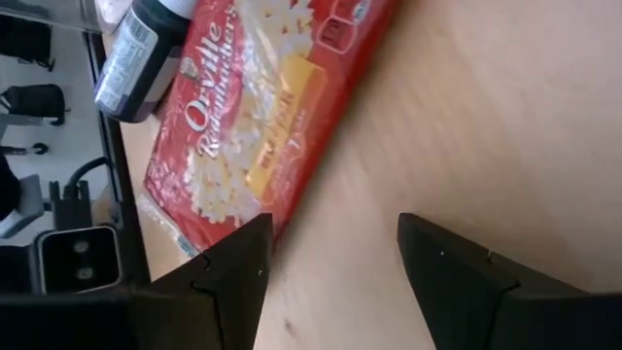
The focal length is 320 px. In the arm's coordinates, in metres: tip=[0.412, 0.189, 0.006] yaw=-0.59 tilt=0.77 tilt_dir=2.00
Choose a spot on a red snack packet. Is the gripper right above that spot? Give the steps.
Red snack packet: pixel (277, 52)
Going straight down, the gripper lands at: (355, 223)
Gap right in the picture ≈ -0.027 m
Gap up in the picture ≈ 0.066 m
Picture right, in the arm's axes = (cos(yaw), sin(yaw)) = (cos(-0.59), sin(-0.59)) = (0.831, -0.556)
Picture up, in the arm's axes = (-sin(yaw), cos(yaw)) = (0.556, 0.831)
Move = gap right · picture right + gap up · picture up = -0.027 · (0.831, -0.556) + 0.066 · (0.556, 0.831) = (0.014, 0.070) m
New position = tip + move = (0.412, 0.189) + (0.014, 0.070) = (0.426, 0.259) m
Length of the move = √(0.014² + 0.070²) = 0.071 m
Lined up (within 0.02 m)? 0.071 ≥ 0.02, so no
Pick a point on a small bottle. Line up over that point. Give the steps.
Small bottle: pixel (141, 66)
Going straight down, the gripper lands at: (355, 223)
Gap right in the picture ≈ -0.121 m
Gap up in the picture ≈ 0.078 m
Picture right, in the arm's axes = (cos(yaw), sin(yaw)) = (cos(-0.59), sin(-0.59)) = (0.831, -0.556)
Picture up, in the arm's axes = (-sin(yaw), cos(yaw)) = (0.556, 0.831)
Move = gap right · picture right + gap up · picture up = -0.121 · (0.831, -0.556) + 0.078 · (0.556, 0.831) = (-0.057, 0.132) m
New position = tip + move = (0.412, 0.189) + (-0.057, 0.132) = (0.355, 0.321) m
Length of the move = √((-0.057)² + 0.132²) = 0.144 m
Lined up to begin with (within 0.02 m)? 0.144 ≥ 0.02, so no
